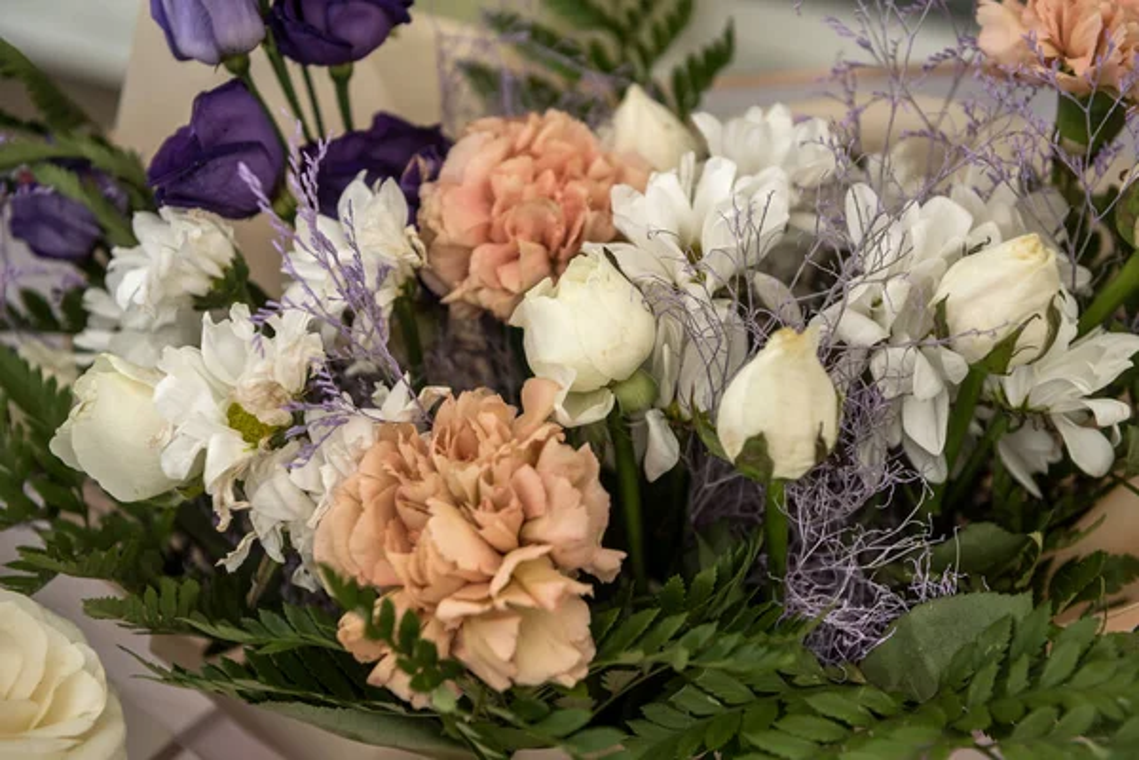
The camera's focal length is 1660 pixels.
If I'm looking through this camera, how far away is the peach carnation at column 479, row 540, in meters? Depth: 0.369 m.
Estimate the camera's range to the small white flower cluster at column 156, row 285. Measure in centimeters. About 45.2 cm from the camera.
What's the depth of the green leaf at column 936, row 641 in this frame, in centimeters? Estimated at 40.5 cm.
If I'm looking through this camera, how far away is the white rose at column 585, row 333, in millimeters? Around 394 mm.
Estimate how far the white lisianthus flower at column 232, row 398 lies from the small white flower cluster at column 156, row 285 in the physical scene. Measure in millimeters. 60 mm
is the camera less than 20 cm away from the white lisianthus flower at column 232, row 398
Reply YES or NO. NO
